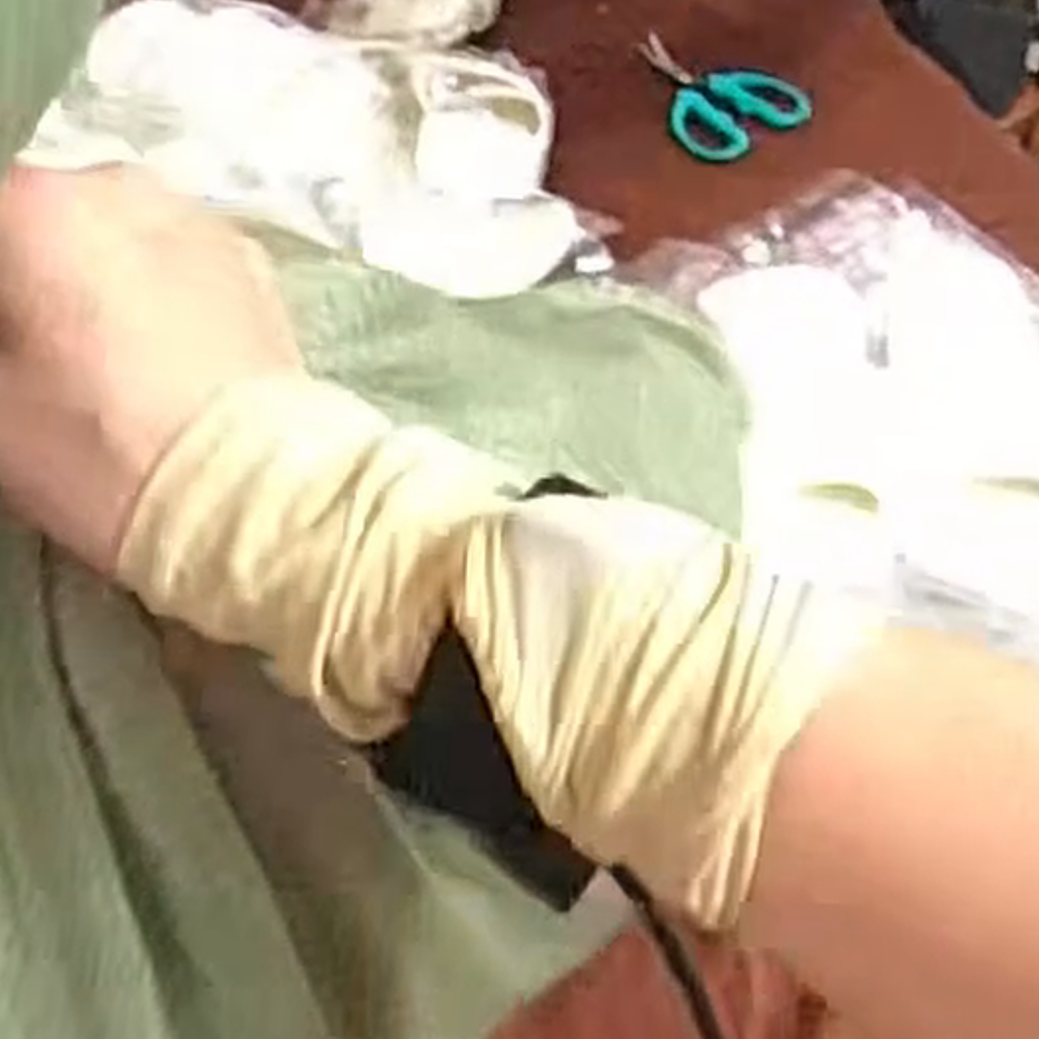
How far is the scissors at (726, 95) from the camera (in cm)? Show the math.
Opposite edges: (639, 53), (812, 113)
True span across the view ≈ 14.2 cm
Apparent span = sqrt((812 - 639)^2 + (113 - 53)^2) = 183 px
Focal length ≈ 1510 px
Depth = focal length * true span / apparent span = 1510 * 14.2 / 183 = 117.2 cm
